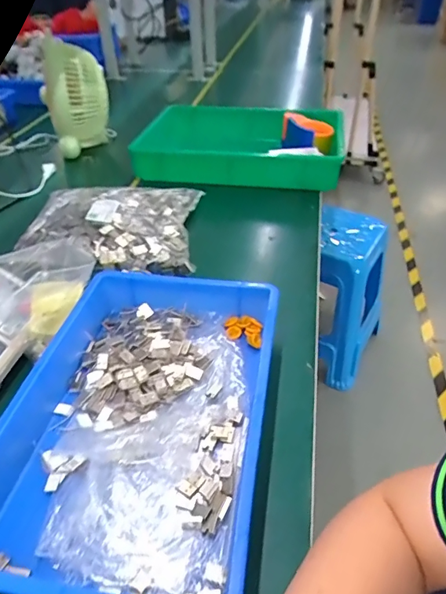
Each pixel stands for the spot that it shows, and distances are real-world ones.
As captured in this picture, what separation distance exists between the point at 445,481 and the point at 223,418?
0.243 metres

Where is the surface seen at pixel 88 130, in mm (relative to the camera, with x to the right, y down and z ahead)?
(-322, -398, 1033)

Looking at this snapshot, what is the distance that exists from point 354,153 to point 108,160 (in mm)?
1786

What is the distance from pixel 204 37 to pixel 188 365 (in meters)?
1.505

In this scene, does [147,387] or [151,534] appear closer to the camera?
[151,534]

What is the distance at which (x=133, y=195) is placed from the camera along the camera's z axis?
0.766 meters

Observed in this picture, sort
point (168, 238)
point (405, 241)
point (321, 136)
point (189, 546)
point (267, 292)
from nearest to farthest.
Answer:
point (189, 546), point (267, 292), point (168, 238), point (321, 136), point (405, 241)

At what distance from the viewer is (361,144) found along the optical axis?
2426mm

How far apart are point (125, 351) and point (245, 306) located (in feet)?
0.538

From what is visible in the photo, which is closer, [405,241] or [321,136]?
[321,136]

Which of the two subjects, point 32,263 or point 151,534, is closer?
point 151,534

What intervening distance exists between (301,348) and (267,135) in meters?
0.708

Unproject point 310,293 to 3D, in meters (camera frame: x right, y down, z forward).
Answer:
(0.129, -0.006, 0.633)

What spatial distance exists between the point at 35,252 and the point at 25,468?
24.4 cm

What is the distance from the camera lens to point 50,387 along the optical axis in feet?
1.572

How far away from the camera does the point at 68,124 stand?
3.231ft

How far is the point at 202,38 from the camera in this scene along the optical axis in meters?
1.550

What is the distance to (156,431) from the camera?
43.8 centimetres

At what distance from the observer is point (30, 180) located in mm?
933

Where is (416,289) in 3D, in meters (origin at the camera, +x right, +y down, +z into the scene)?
(0.820, -0.033, 1.836)

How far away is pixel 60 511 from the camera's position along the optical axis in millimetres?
387

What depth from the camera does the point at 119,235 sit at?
0.658 m

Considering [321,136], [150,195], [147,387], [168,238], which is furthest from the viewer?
[321,136]
